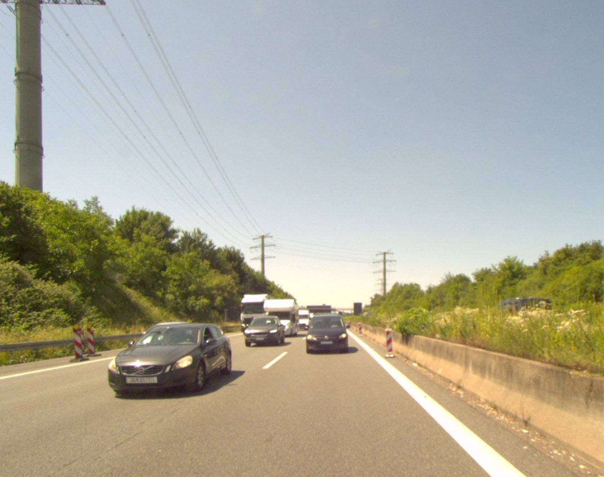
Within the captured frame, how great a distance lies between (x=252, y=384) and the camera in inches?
414

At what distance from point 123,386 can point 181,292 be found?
45914mm

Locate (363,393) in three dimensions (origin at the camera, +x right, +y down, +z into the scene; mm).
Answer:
(1313, 3250, 8732)

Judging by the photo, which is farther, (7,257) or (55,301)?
(7,257)

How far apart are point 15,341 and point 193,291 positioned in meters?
37.6

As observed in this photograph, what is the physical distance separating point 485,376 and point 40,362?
18.8 metres

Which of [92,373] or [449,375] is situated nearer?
[449,375]

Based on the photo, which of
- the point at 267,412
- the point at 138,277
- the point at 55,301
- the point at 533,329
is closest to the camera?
the point at 533,329

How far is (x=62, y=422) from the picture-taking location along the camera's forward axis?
24.0ft

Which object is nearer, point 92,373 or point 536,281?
point 92,373

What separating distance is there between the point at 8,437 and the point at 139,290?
42285 millimetres

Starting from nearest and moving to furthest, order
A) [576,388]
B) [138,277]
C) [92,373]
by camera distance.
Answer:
[576,388] → [92,373] → [138,277]

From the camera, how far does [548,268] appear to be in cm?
5572

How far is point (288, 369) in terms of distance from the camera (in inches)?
520

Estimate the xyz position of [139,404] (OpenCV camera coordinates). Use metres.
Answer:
(-3.21, 3.32, 8.55)

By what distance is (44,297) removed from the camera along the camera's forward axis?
27127 millimetres

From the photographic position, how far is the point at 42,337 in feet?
71.9

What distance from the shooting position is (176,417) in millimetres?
7229

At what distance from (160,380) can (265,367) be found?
634 centimetres

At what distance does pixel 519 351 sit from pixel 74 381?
38.5 ft

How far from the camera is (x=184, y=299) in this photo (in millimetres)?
53694

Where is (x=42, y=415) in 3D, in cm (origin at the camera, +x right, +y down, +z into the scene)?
(-466, 322, 784)

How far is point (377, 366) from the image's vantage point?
1306 centimetres
